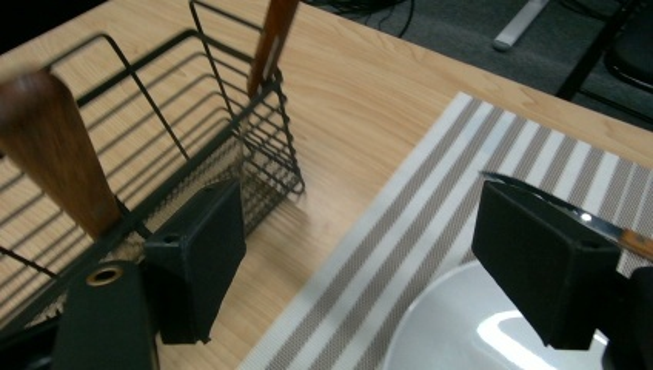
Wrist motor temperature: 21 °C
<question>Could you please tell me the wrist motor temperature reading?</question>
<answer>21 °C</answer>
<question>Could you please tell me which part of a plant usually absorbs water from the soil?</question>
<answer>The roots.</answer>
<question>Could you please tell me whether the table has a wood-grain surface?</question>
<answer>Yes, the table has a wood-grain surface.</answer>
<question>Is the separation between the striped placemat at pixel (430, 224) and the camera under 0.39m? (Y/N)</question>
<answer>Y</answer>
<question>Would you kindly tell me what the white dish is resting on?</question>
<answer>The striped placemat.</answer>
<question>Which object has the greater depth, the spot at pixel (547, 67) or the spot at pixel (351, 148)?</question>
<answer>the spot at pixel (547, 67)</answer>
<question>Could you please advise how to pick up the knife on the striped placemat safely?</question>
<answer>Grip it by the handle.</answer>
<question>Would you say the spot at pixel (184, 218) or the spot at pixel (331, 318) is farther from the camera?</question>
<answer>the spot at pixel (331, 318)</answer>
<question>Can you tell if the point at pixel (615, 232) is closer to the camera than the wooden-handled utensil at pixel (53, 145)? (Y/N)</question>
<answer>N</answer>
